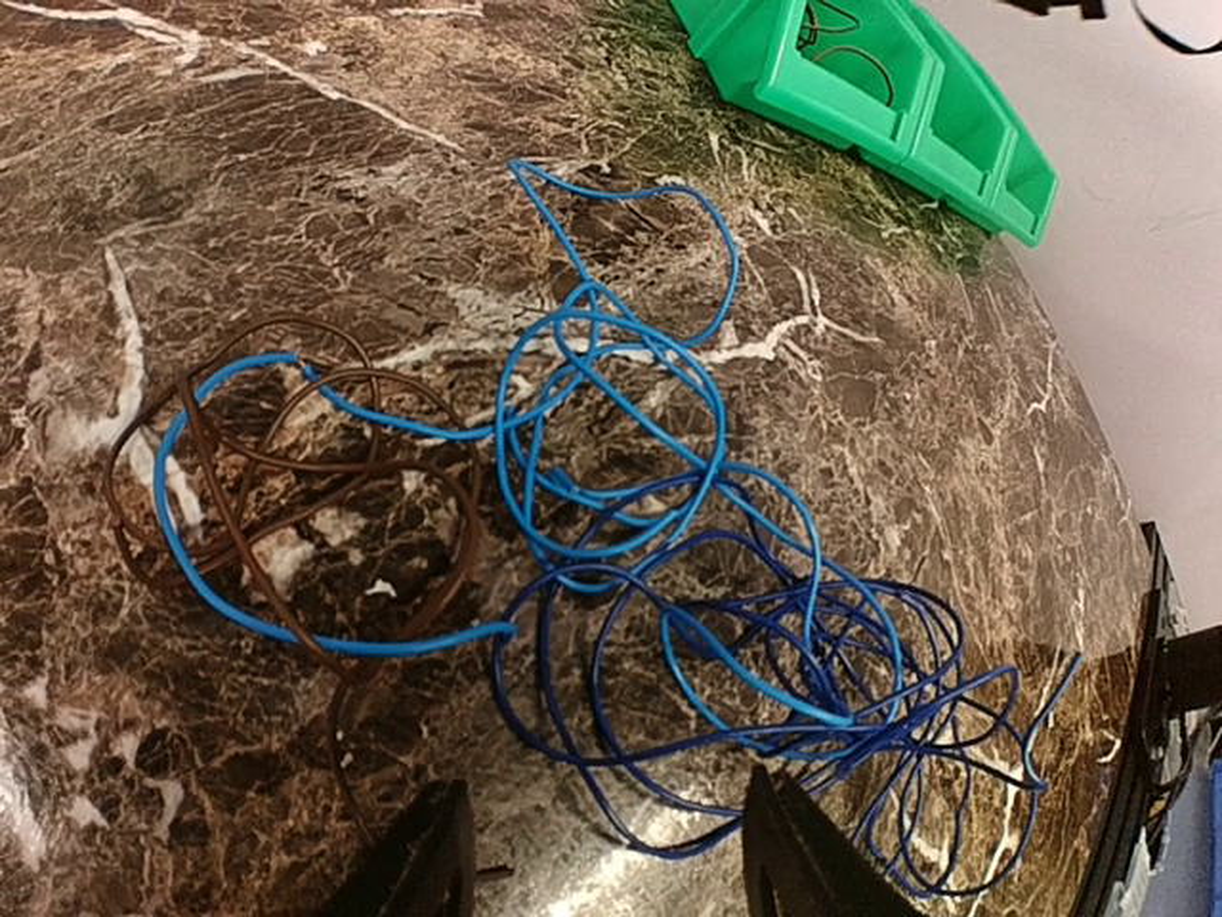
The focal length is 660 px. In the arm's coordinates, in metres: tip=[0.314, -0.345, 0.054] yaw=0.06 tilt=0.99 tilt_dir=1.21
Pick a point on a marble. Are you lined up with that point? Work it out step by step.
Marble: at (218, 163)
Spot straight below the gripper: (507, 794)
Gap right in the picture: about -0.093 m
Gap up in the picture: about 0.138 m
Picture right, in the arm's axes = (cos(yaw), sin(yaw)) = (cos(0.06), sin(0.06)) = (0.998, 0.060)
Picture up, in the arm's axes = (-sin(yaw), cos(yaw)) = (-0.060, 0.998)
Move = gap right * picture right + gap up * picture up = -0.093 * (0.998, 0.060) + 0.138 * (-0.060, 0.998) = (-0.101, 0.132) m
Target = tip + move = (0.314, -0.345) + (-0.101, 0.132) = (0.213, -0.213) m
Distance to move = sqrt((-0.101)^2 + 0.132^2) = 0.166 m
Lined up (within 0.02 m)? 0.166 >= 0.02, so no
